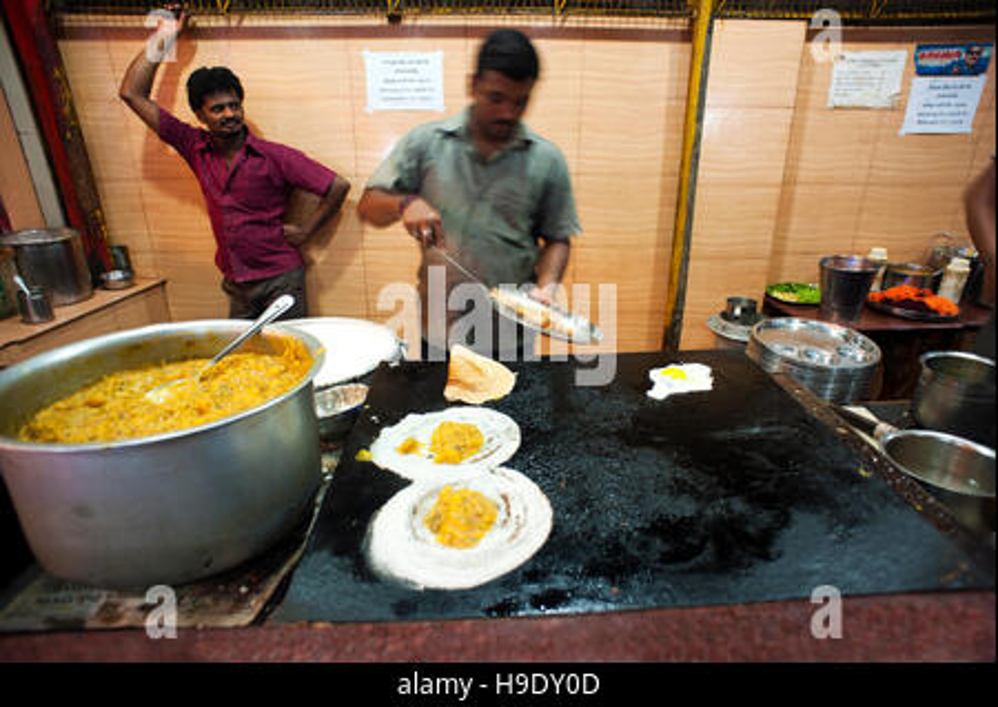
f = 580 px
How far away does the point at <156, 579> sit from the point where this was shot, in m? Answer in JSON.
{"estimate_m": 0.77}
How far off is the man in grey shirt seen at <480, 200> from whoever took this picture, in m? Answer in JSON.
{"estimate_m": 1.56}
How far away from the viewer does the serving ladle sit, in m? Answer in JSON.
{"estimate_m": 0.94}
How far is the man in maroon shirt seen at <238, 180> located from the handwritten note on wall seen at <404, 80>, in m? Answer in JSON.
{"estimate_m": 0.67}
